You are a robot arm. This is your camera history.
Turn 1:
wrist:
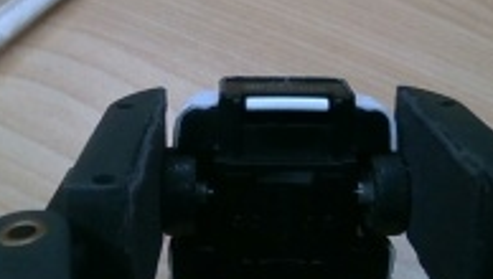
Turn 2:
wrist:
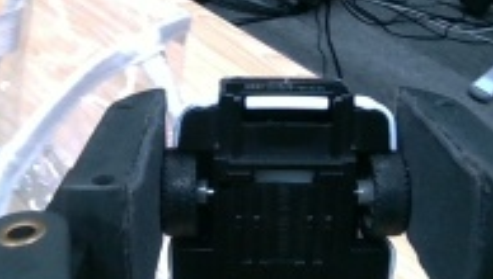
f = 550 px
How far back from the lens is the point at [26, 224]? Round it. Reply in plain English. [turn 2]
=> It's roughly 3in from the lens.
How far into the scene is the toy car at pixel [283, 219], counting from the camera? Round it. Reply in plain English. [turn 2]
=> Estimated at 4in.
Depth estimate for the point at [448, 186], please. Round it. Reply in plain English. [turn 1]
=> It's about 3in away.
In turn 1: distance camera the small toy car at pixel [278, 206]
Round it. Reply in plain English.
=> I'd estimate 4in.
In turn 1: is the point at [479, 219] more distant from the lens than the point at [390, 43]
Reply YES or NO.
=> NO
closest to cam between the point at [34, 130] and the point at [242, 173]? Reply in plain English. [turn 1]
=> That's the point at [242, 173].
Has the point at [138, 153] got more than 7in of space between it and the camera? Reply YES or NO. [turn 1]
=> NO
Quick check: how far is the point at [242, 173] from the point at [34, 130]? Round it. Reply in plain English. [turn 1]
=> Approximately 4in.
